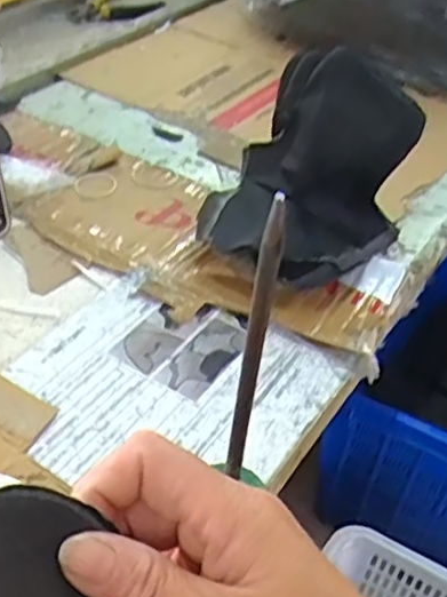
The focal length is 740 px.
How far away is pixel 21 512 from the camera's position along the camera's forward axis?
0.762ft

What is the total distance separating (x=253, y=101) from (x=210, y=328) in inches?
17.57

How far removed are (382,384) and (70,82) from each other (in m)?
0.900

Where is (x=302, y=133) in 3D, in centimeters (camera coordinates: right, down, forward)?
(7.0, -14.6, 67.3)

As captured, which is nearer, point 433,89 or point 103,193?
point 103,193

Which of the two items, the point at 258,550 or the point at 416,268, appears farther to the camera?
the point at 416,268

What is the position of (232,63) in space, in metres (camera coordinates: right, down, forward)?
(0.012, -0.324, 1.055)

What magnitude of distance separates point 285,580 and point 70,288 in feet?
1.443

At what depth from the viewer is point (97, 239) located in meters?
0.692

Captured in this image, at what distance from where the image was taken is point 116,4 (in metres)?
1.214

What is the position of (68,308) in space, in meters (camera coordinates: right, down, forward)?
(-0.130, 0.008, 0.620)

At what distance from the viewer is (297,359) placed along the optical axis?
1.976 feet

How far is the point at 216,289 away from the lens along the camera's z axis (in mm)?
641

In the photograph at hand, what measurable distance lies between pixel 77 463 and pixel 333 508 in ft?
3.120

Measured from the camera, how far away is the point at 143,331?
0.607 metres

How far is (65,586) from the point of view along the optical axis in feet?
0.789

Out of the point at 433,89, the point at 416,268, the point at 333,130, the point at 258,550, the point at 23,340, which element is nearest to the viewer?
the point at 258,550

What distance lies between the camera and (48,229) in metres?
0.691

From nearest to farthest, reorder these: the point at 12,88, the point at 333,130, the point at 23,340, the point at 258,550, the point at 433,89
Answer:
the point at 258,550
the point at 23,340
the point at 333,130
the point at 12,88
the point at 433,89

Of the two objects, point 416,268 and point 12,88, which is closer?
point 416,268

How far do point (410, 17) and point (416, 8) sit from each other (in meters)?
0.013

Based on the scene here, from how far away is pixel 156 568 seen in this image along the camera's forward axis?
0.795ft

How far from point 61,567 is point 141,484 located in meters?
0.038
